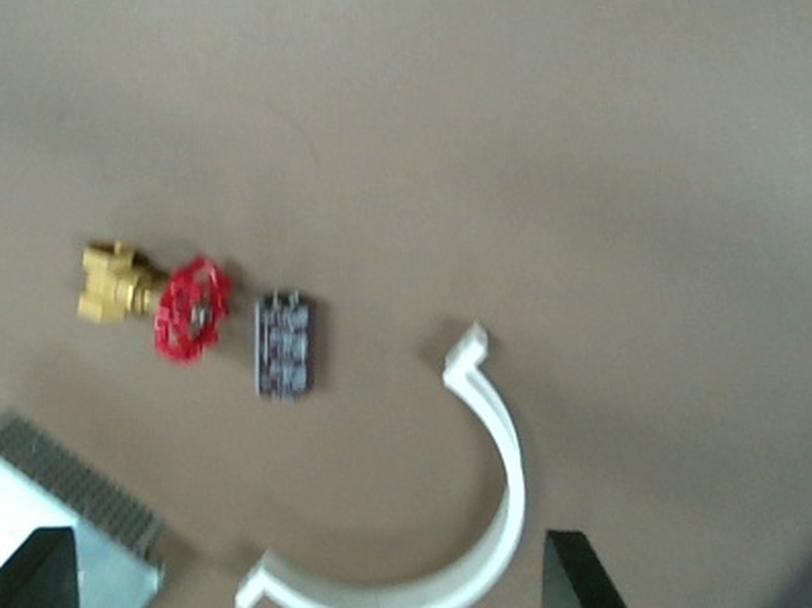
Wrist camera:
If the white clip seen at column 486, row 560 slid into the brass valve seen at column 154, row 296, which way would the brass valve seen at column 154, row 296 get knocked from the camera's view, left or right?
left
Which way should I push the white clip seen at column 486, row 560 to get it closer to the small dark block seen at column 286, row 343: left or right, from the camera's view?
left
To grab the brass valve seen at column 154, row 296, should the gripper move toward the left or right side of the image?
left
